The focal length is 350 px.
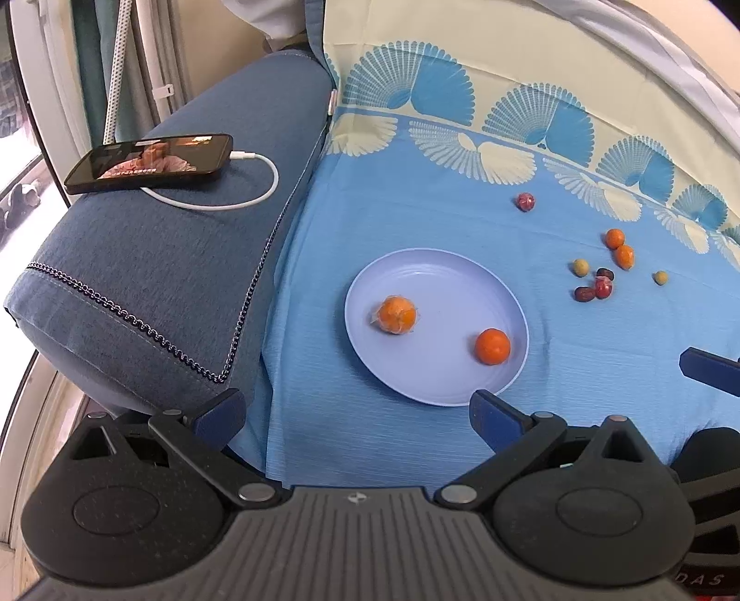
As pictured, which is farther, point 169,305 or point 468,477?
point 169,305

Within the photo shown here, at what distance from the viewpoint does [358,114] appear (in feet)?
1.947

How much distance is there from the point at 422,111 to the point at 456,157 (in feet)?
0.394

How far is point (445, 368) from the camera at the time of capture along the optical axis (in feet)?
1.077

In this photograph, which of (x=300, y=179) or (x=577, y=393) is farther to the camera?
(x=300, y=179)

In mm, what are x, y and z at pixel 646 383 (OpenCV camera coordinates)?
(374, 97, 325)

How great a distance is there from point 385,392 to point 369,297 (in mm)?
105

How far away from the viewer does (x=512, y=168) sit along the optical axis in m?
0.585

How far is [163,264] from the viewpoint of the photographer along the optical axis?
21.3 cm

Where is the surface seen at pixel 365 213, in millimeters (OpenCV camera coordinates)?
(8, -135, 471)

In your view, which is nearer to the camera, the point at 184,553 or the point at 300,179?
the point at 184,553

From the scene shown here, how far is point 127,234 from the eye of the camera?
20.5 cm

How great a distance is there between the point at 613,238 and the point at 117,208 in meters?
0.668

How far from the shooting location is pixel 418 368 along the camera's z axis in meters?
0.327

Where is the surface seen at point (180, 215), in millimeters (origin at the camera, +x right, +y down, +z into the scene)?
(-139, -72, 233)

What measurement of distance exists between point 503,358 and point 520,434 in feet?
0.813

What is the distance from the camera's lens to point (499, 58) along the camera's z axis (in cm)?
49.4

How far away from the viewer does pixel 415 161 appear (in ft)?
1.873

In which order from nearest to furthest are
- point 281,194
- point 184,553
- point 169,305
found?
point 184,553
point 169,305
point 281,194

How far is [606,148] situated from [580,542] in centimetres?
84.0

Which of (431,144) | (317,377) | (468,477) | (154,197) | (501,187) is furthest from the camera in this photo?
(431,144)

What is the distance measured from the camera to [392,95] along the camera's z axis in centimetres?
57.1

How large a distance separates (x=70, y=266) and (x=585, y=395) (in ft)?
1.610
